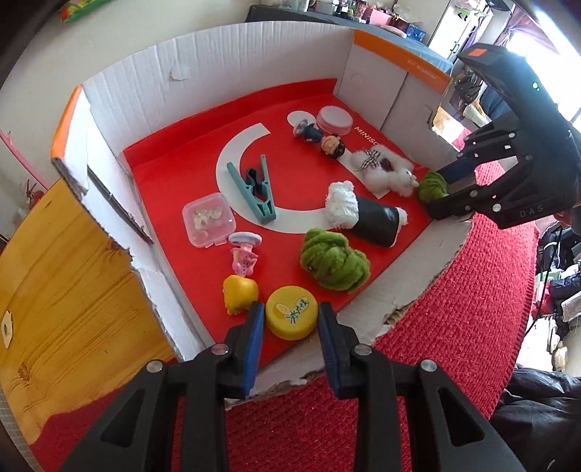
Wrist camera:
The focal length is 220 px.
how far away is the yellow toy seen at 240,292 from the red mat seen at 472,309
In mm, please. 212mm
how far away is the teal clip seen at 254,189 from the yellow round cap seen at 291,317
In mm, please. 95mm
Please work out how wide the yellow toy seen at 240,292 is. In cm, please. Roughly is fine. 2cm
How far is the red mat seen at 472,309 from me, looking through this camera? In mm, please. 158mm
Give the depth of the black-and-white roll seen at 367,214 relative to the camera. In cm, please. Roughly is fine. 15cm
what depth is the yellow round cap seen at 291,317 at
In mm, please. 118mm
